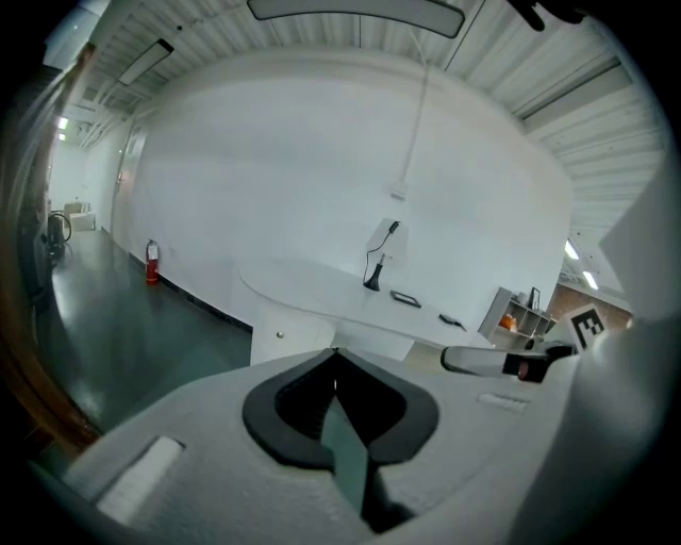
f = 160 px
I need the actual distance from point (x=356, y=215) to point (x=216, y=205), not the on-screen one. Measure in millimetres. 1067 mm
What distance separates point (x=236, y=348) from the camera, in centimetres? 101.4 cm
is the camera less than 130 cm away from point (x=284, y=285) yep
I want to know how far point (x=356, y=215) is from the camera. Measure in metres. 0.952 m
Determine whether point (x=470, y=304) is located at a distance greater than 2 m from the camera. nope
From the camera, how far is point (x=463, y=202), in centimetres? 86.1 cm
